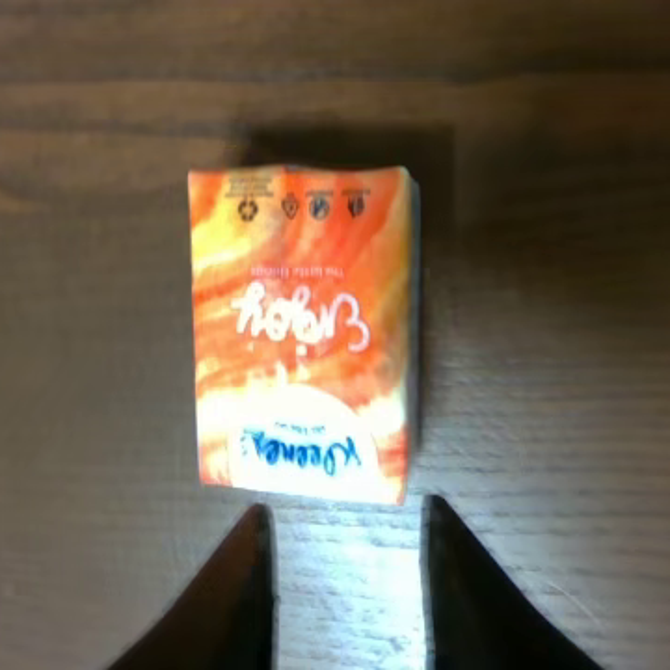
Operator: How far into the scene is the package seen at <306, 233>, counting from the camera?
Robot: The camera is 0.130 m from the package seen at <306, 233>.
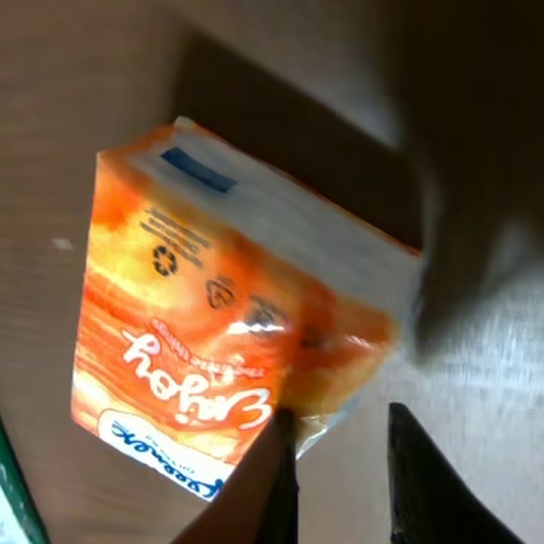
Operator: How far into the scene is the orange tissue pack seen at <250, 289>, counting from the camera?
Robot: The camera is 0.076 m from the orange tissue pack seen at <250, 289>.
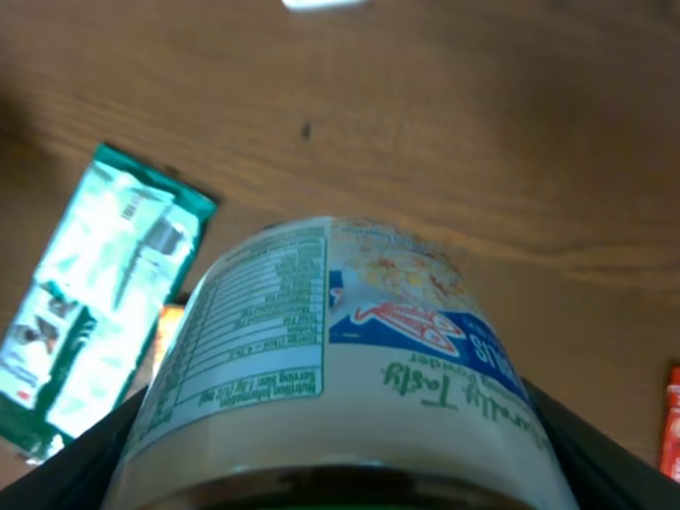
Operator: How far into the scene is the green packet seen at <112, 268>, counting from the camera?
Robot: The camera is 0.414 m from the green packet seen at <112, 268>.
